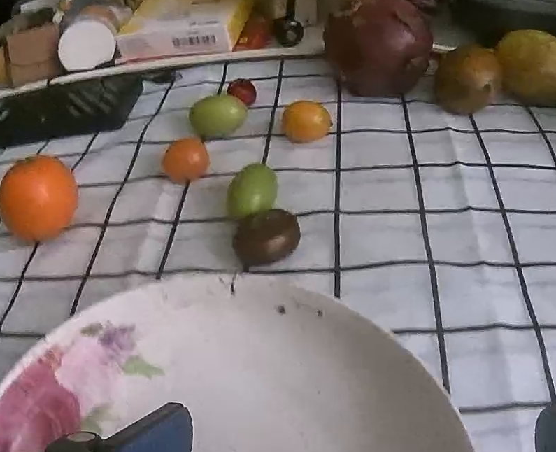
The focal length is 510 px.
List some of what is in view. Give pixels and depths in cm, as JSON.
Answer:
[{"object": "empty flowered plate", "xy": [301, 390], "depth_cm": 20.2}]

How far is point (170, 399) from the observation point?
210 mm

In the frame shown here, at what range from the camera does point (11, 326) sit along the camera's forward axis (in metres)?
0.259

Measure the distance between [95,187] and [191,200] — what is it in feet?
0.247

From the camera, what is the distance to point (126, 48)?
1.462 feet

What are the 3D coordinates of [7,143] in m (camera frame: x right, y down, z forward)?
(-0.228, -0.073, 0.395)

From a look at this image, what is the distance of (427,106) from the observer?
0.356m

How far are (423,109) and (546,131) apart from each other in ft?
0.287

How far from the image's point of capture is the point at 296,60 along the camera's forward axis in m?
0.418

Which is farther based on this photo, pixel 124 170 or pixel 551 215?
pixel 124 170

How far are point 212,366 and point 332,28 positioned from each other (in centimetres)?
25.0

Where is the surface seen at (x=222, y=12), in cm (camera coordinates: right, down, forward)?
(-5.4, -18.6, 43.3)

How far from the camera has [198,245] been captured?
0.928ft

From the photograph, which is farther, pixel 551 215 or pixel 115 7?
pixel 115 7

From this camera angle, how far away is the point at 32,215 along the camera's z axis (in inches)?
11.06

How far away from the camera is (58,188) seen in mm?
288

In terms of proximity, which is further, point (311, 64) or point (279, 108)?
point (311, 64)

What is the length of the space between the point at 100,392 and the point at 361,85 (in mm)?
259
